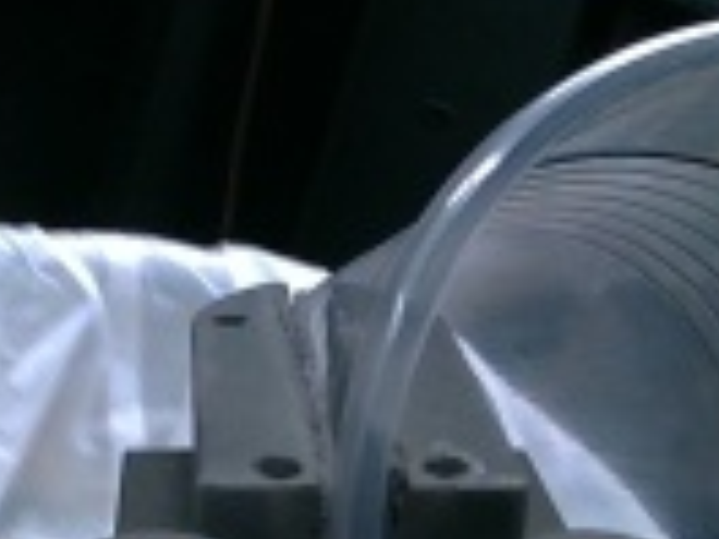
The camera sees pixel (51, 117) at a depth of 5.1 feet.
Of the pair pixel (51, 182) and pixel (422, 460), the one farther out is pixel (51, 182).
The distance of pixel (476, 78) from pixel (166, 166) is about 1.5 feet.
